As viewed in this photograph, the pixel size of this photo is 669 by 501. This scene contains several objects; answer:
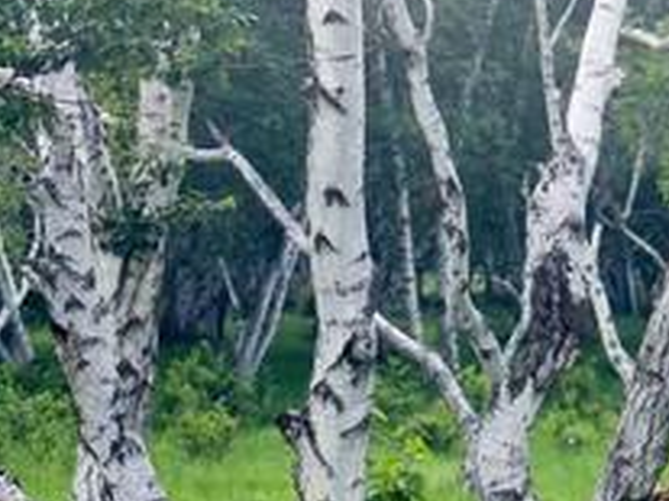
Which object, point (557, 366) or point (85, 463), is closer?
point (557, 366)

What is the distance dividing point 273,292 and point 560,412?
6.99 metres

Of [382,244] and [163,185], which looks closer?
[163,185]

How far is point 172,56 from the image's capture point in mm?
11791

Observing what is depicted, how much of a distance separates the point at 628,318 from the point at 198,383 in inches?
842

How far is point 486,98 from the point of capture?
40.9 metres

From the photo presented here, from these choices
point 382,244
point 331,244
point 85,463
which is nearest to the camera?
point 331,244

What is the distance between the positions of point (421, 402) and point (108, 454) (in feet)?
81.2

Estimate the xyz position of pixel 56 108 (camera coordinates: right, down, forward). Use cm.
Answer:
(-131, -67, 1086)

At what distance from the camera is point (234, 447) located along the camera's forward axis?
30.3 m

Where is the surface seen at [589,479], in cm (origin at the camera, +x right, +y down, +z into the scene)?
(306, 275, 2730)

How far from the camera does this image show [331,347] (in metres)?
10.1

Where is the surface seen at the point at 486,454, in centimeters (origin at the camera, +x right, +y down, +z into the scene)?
(80, 107, 1197)

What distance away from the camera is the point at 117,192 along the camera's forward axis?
13325mm

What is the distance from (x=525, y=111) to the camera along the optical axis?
136ft

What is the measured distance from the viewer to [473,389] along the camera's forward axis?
32.8 meters

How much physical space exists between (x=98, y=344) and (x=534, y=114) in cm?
3150

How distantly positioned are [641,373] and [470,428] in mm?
1327

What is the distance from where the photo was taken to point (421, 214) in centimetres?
4312

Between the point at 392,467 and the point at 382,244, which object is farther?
the point at 382,244

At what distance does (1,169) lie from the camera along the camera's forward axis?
840 inches

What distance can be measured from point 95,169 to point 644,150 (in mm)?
19387

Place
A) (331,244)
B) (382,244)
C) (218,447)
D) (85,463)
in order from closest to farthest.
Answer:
(331,244)
(85,463)
(218,447)
(382,244)
